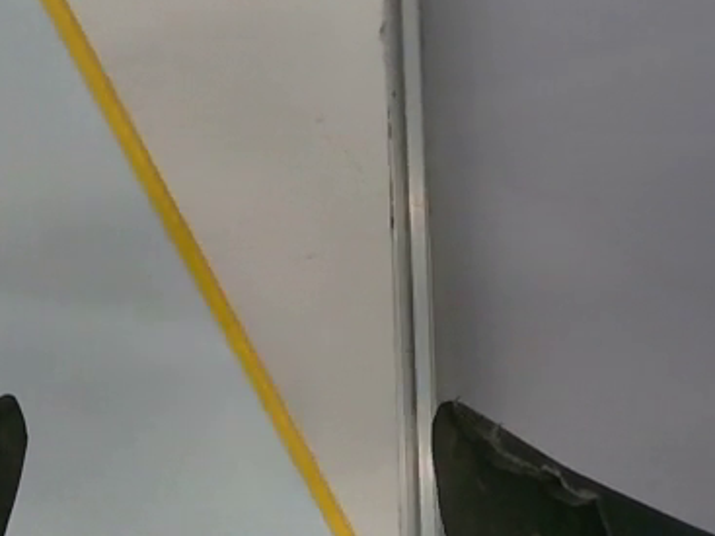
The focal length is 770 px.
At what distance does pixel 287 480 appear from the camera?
274 mm

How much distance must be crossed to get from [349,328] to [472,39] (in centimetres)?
17.4

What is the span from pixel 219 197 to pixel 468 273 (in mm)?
153

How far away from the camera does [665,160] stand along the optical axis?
1.114 feet

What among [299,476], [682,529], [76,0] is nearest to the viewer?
[682,529]

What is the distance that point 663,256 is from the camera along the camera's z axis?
13.50 inches

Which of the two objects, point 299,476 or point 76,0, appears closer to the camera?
point 299,476

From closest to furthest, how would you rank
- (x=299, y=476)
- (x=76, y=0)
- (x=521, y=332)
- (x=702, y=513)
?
1. (x=299, y=476)
2. (x=702, y=513)
3. (x=76, y=0)
4. (x=521, y=332)

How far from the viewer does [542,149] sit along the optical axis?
40.4 centimetres

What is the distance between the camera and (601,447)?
1.245 ft

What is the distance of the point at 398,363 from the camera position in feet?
1.505

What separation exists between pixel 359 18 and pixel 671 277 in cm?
22.3

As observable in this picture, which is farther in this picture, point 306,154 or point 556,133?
point 306,154

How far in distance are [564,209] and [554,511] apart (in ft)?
1.024

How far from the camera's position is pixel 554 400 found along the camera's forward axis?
407mm

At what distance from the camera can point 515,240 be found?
0.425 m

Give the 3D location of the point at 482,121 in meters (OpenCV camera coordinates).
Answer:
(0.067, -0.080, 0.444)

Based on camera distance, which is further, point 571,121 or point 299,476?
point 571,121

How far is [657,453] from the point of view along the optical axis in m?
0.351

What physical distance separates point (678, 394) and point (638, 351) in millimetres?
27

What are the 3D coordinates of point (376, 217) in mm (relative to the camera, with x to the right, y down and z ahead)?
(10, -28, 451)

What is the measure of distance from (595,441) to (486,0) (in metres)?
0.238

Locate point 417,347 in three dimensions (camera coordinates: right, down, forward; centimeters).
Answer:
(3.6, 4.9, 47.3)
